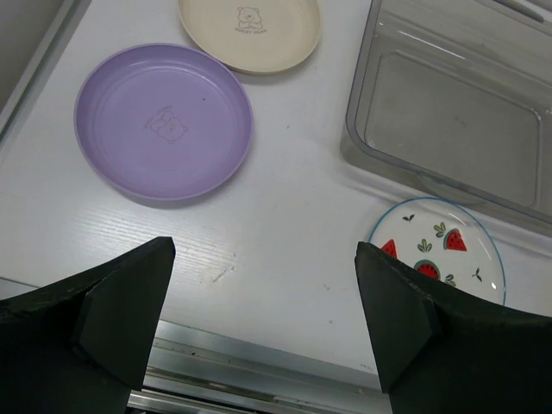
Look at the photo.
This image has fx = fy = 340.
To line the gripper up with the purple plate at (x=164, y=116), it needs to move 13.2 centimeters to the left.
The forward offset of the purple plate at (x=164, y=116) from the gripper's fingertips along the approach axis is 26.7 centimeters.
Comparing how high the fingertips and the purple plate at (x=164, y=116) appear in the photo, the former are lower.
